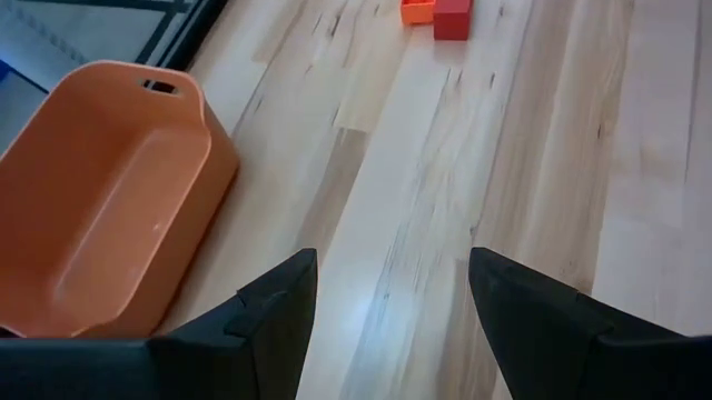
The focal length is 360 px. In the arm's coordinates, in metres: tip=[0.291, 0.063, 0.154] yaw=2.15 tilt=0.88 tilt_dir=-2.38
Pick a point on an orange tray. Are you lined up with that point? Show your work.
Orange tray: at (100, 211)
Spot straight below the gripper: (422, 340)
Error right in the image ≈ -0.277 m
Error up in the image ≈ 0.114 m
Image right, in the arm's axes = (cos(yaw), sin(yaw)) = (cos(2.15), sin(2.15)) = (-0.547, 0.837)
Image up, in the arm's axes = (-sin(yaw), cos(yaw)) = (-0.837, -0.547)
Move = error right · image right + error up · image up = -0.277 · (-0.547, 0.837) + 0.114 · (-0.837, -0.547) = (0.056, -0.294) m
Target = tip + move = (0.291, 0.063) + (0.056, -0.294) = (0.347, -0.231) m
Length of the move = √(0.056² + (-0.294)²) = 0.299 m
Lined up (within 0.02 m)? 0.299 ≥ 0.02, so no
